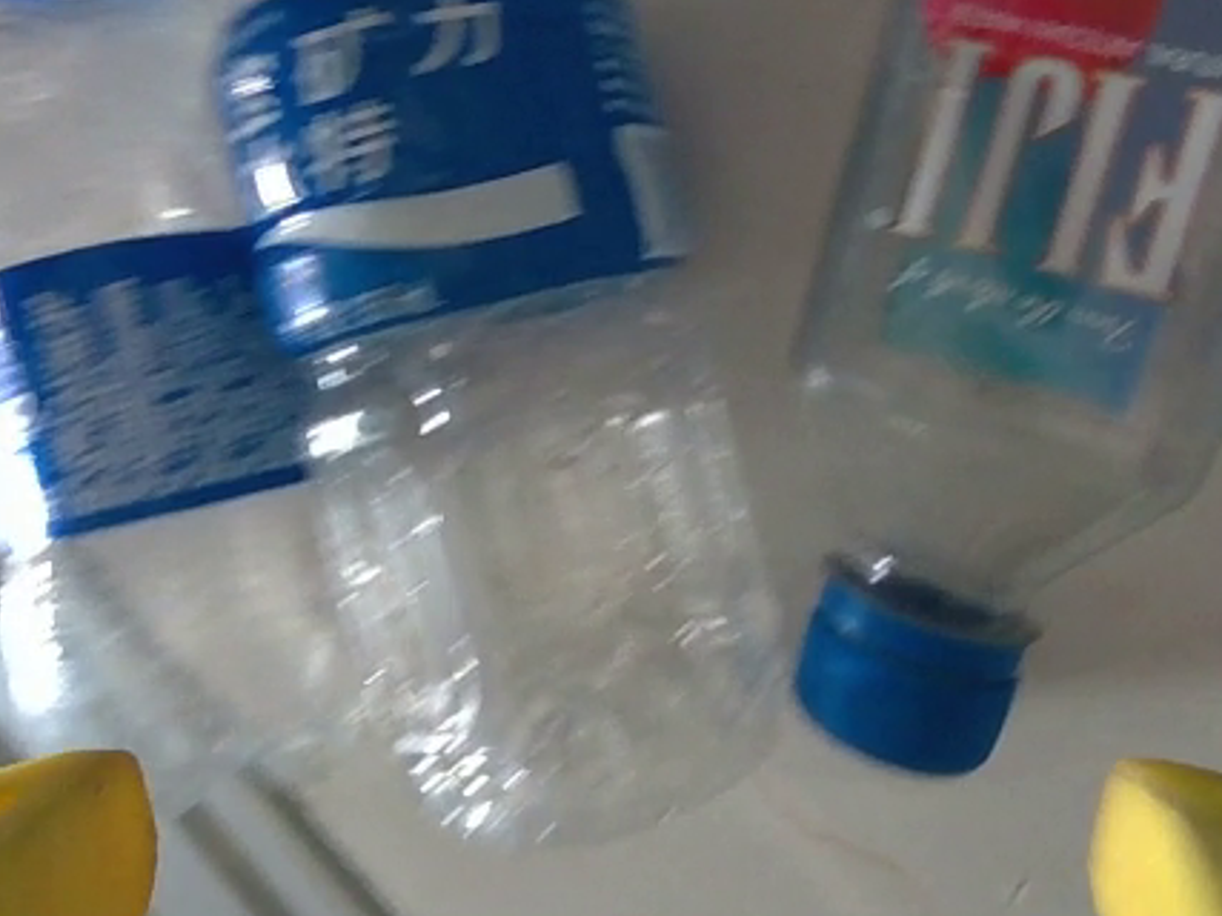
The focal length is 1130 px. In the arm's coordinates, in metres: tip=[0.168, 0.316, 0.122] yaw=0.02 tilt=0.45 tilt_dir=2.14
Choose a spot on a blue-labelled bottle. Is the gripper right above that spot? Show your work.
Blue-labelled bottle: at (470, 382)
Going straight down, the gripper lands at: (745, 596)
Gap right in the image ≈ -0.034 m
Gap up in the image ≈ 0.033 m
Image right, in the arm's axes = (cos(yaw), sin(yaw)) = (cos(0.02), sin(0.02)) = (1.000, 0.020)
Image up, in the arm's axes = (-sin(yaw), cos(yaw)) = (-0.020, 1.000)
Move = gap right × image right + gap up × image up = -0.034 × (1.000, 0.020) + 0.033 × (-0.020, 1.000) = (-0.035, 0.032) m
Target = tip + move = (0.168, 0.316) + (-0.035, 0.032) = (0.133, 0.348) m
Distance to move = √((-0.035)² + 0.032²) = 0.047 m
Lined up (within 0.02 m)? 0.047 ≥ 0.02, so no
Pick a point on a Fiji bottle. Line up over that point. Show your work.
Fiji bottle: at (1100, 153)
Going straight down, the gripper lands at: (745, 596)
Gap right in the image ≈ 0.042 m
Gap up in the image ≈ 0.060 m
Image right, in the arm's axes = (cos(yaw), sin(yaw)) = (cos(0.02), sin(0.02)) = (1.000, 0.020)
Image up, in the arm's axes = (-sin(yaw), cos(yaw)) = (-0.020, 1.000)
Move = gap right × image right + gap up × image up = 0.042 × (1.000, 0.020) + 0.060 × (-0.020, 1.000) = (0.041, 0.061) m
Target = tip + move = (0.168, 0.316) + (0.041, 0.061) = (0.209, 0.377) m
Distance to move = √(0.041² + 0.061²) = 0.073 m
Lined up already (within 0.02 m)? 0.073 ≥ 0.02, so no
